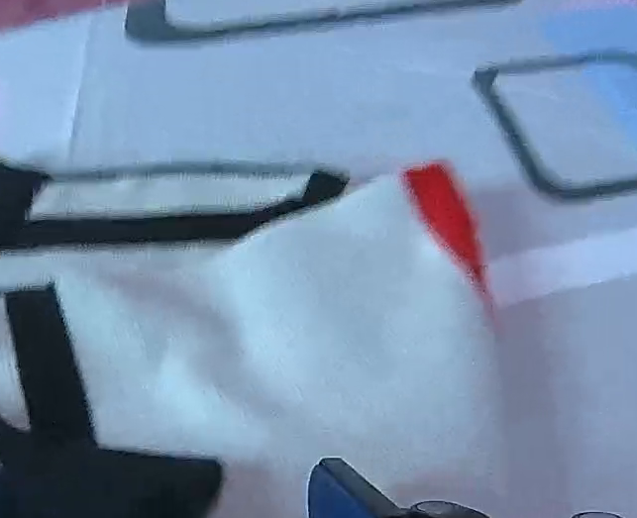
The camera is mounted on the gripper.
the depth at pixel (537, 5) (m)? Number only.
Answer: 0.416
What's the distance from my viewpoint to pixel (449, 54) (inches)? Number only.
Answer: 14.5
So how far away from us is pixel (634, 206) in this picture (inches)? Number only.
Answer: 10.5
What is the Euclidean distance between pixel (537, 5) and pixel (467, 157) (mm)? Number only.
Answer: 178
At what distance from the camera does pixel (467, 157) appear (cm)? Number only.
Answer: 29.7
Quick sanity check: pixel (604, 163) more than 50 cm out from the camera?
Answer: no
